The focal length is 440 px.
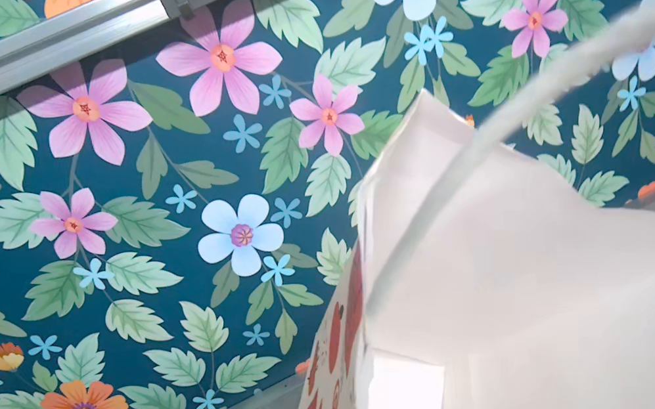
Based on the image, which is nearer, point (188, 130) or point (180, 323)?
point (188, 130)

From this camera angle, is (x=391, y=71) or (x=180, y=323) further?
(x=180, y=323)

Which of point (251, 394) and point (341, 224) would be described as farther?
point (251, 394)

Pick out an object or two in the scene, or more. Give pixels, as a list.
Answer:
- white cord handle [611, 32]

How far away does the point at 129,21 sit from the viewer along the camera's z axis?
1.180 ft

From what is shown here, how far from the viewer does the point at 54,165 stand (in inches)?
16.34

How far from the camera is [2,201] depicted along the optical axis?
1.368 ft

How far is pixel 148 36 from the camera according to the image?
0.39 meters

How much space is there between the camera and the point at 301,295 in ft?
1.69

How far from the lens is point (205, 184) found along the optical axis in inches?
17.71

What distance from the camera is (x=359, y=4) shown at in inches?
16.52

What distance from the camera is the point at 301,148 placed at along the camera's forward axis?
1.499ft

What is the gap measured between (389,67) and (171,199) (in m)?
0.25

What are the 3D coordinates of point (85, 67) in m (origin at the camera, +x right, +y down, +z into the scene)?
(-0.199, -0.105, 0.393)

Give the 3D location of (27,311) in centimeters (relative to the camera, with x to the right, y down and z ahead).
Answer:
(-29.4, 10.0, 45.7)

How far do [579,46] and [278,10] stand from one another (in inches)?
12.77

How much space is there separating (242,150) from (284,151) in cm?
4.0

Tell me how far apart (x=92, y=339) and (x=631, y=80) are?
0.67 meters
